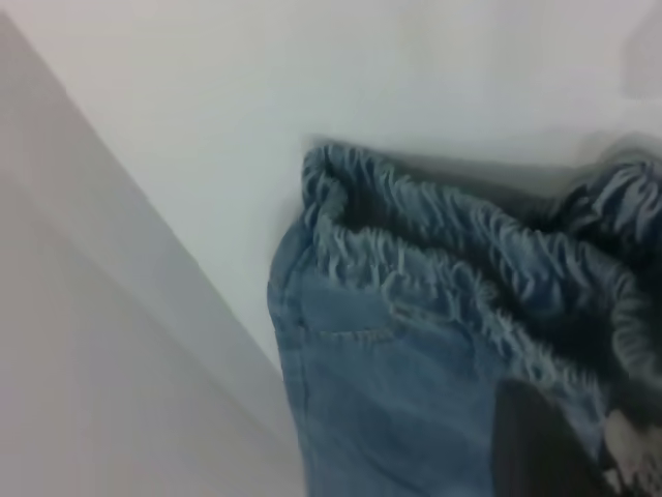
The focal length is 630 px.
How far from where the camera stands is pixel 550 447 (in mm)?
96

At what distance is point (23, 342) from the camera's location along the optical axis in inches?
17.51

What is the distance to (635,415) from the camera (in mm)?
113

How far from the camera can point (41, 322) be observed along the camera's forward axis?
1.478ft

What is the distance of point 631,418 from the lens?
0.115 m

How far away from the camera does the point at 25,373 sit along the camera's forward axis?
1.480 ft

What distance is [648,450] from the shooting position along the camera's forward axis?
0.363ft

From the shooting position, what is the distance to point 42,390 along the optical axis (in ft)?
1.523

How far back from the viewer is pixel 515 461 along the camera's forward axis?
4.36 inches
